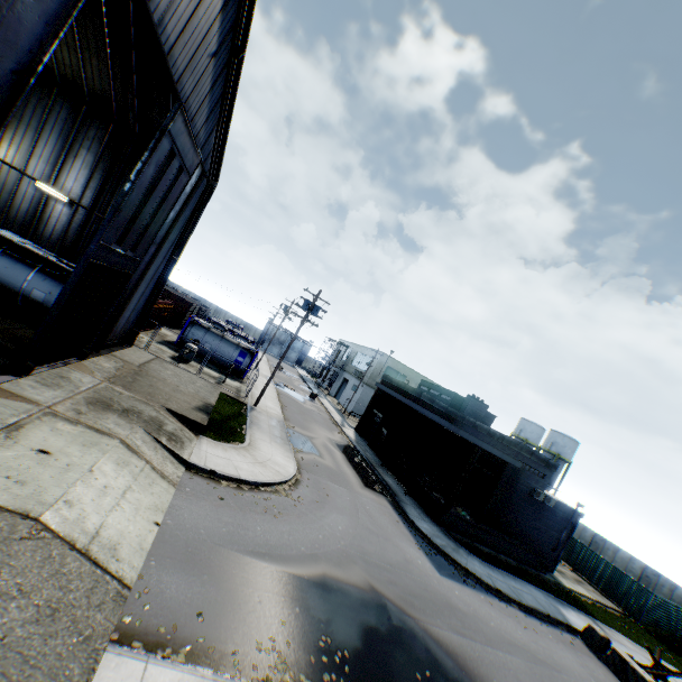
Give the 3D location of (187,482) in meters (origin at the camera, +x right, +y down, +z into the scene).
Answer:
(-5.26, 4.89, 12.34)

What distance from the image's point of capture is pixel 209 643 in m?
7.18

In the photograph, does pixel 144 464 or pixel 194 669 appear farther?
pixel 144 464

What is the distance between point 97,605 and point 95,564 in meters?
0.83

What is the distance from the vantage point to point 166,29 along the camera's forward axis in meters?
9.67

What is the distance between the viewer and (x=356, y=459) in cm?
2844

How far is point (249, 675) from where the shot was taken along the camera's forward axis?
6.98m

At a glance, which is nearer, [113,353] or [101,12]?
[101,12]

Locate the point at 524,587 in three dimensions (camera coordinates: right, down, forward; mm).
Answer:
(10201, 13707, 19904)

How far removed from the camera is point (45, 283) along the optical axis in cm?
1736

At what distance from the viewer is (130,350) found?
2128cm

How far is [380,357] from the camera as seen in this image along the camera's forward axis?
166 ft

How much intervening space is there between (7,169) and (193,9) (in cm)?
1608

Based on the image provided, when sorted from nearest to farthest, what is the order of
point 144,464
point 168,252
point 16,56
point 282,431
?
point 16,56 < point 144,464 < point 168,252 < point 282,431

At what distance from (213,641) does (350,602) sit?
4879mm

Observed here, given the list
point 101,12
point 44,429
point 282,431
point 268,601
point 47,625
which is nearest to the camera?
point 47,625

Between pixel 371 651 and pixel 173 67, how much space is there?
17473 mm

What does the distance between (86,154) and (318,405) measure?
3296 centimetres

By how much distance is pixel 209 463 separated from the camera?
553 inches

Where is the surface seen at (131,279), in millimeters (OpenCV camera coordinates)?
(-9930, -2886, 17084)

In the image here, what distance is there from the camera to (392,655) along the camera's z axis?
9.58 metres

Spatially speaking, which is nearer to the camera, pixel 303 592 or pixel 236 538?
pixel 303 592

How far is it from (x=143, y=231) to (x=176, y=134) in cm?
440
